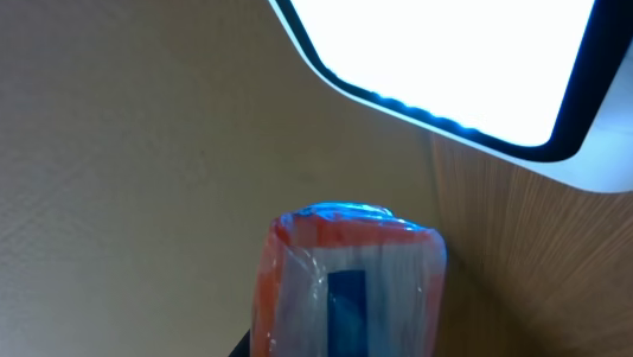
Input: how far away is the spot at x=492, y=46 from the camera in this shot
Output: The spot at x=492, y=46 has a depth from the camera of 7.6cm.
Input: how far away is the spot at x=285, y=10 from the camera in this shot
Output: The spot at x=285, y=10 has a depth from the camera of 12.2cm.
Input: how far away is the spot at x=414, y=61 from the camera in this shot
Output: The spot at x=414, y=61 has a depth from the camera of 10.0cm.
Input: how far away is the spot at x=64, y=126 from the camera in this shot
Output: The spot at x=64, y=126 has a depth from the camera of 18.3cm.
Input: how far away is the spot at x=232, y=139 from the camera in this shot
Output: The spot at x=232, y=139 has a depth from the camera of 25.1cm.
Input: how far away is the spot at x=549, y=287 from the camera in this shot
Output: The spot at x=549, y=287 has a depth from the camera of 39.9cm.
